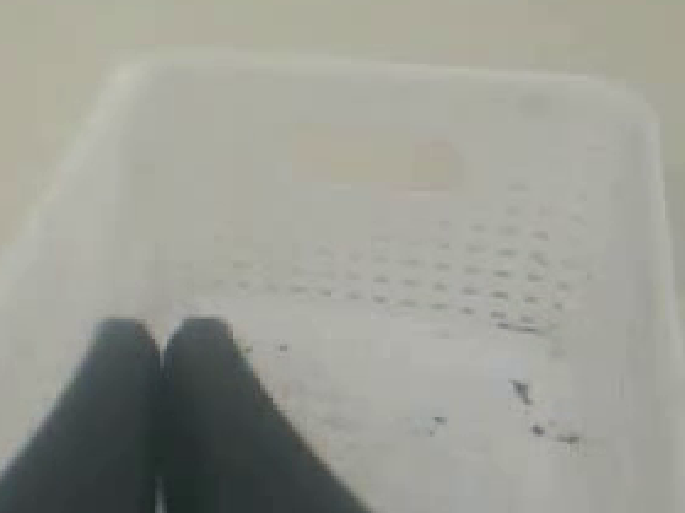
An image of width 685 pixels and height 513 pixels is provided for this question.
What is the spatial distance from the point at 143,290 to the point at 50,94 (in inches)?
6.04

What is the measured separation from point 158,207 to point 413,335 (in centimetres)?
9.0

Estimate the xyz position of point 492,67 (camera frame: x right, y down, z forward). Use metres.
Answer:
(0.064, -0.081, 0.525)

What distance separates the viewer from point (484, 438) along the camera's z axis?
1.188 feet

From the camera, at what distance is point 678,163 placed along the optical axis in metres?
0.466

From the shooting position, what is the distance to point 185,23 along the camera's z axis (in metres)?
0.554

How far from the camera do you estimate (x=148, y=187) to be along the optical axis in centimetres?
36.9

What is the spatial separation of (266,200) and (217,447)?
0.295 meters

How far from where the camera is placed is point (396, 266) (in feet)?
1.336

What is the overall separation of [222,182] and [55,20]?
0.224m

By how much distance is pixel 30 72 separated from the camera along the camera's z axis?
0.517 m

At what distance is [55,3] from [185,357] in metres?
0.495

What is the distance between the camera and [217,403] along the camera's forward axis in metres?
0.098

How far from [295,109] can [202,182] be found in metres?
0.037

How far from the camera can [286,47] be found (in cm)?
53.7

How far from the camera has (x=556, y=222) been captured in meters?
0.390

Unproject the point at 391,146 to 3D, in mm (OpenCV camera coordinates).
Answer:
(15, -34, 381)

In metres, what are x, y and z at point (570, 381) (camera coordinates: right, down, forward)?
(0.066, 0.036, 0.380)
